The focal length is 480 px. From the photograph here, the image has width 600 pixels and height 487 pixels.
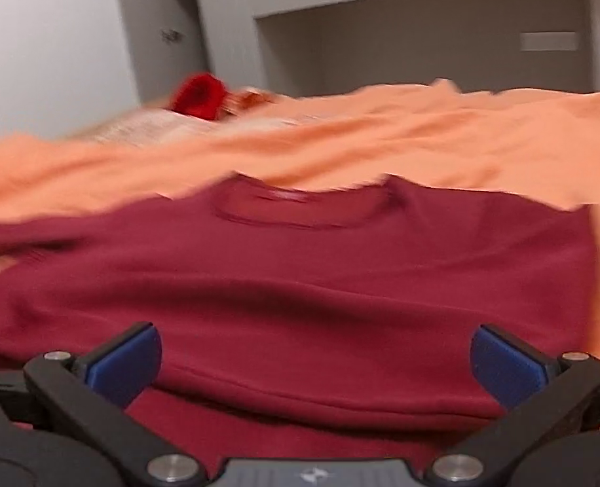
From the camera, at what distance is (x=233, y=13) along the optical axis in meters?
1.93

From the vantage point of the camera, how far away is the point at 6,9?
1.49m

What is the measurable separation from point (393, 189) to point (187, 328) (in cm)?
21.0

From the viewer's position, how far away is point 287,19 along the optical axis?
2097 mm

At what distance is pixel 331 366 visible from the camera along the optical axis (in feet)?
0.75

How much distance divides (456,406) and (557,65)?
2.16 metres

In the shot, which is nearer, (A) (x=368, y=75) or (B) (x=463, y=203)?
(B) (x=463, y=203)

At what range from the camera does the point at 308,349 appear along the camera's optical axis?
0.24 meters

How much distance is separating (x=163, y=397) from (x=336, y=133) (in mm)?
457

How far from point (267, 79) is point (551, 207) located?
1897 mm

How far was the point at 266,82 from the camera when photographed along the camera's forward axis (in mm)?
2038

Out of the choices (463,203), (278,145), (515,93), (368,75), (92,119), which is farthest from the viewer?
(368,75)

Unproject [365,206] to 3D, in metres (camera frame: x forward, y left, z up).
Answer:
(0.396, -0.054, 0.030)

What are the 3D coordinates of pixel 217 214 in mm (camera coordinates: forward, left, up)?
(434, 74, 26)

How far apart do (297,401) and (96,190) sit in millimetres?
494

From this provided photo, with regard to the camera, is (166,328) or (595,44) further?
(595,44)

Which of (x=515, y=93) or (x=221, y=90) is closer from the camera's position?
(x=515, y=93)

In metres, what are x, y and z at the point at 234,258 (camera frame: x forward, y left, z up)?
(0.352, 0.048, -0.011)

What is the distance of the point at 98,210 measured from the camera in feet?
1.76

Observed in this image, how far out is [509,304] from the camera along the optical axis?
0.769 ft

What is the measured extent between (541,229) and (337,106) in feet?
3.15

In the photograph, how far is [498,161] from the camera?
43.6 centimetres

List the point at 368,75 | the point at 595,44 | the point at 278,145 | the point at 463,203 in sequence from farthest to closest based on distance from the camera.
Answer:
the point at 368,75, the point at 595,44, the point at 278,145, the point at 463,203
